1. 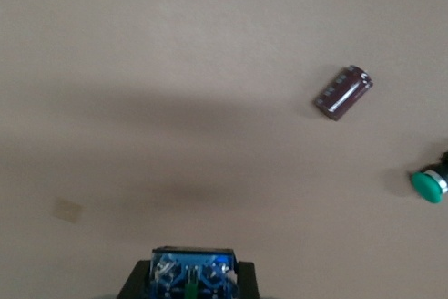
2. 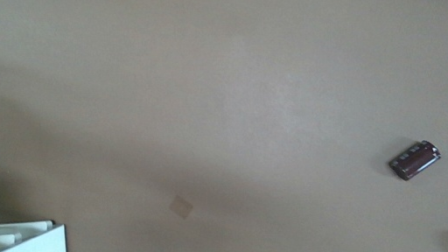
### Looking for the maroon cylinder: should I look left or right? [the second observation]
right

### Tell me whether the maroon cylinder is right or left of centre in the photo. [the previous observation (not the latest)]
right

